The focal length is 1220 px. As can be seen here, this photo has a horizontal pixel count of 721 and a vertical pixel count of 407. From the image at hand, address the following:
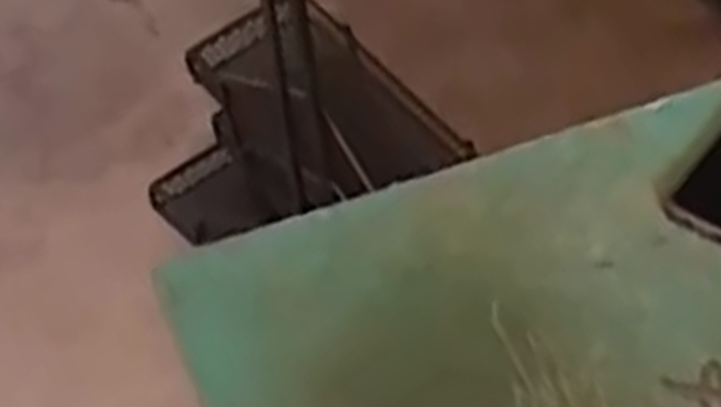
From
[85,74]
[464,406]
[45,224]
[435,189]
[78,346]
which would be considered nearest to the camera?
[464,406]

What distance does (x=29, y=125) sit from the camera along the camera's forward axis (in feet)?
5.493

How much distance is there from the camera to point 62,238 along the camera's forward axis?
1421mm

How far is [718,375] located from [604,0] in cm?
141.1

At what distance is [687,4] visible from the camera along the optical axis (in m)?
1.852

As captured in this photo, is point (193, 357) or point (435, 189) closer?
point (193, 357)

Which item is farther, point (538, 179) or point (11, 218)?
point (11, 218)

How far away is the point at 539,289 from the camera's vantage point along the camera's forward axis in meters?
0.591

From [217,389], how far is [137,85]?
115.4 centimetres

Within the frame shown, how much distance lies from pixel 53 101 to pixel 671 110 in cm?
116.7

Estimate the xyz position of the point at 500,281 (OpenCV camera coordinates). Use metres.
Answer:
(0.068, 0.038, 0.592)

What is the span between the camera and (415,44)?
1864mm

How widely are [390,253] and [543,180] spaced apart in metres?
0.093

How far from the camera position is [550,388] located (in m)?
0.561

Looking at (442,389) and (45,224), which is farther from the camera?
(45,224)

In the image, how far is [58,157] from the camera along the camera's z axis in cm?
164.4

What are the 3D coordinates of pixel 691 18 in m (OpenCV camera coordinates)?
(0.497, -0.277, 1.826)

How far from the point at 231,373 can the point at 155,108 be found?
1.135 m

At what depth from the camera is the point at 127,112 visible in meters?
1.664

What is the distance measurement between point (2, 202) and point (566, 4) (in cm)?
91.5

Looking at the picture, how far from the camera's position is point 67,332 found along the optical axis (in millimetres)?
1321

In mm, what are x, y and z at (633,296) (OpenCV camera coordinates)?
(135, 46, 595)

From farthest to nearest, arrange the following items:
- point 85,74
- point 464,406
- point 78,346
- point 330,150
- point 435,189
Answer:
point 85,74 > point 78,346 > point 330,150 > point 435,189 > point 464,406
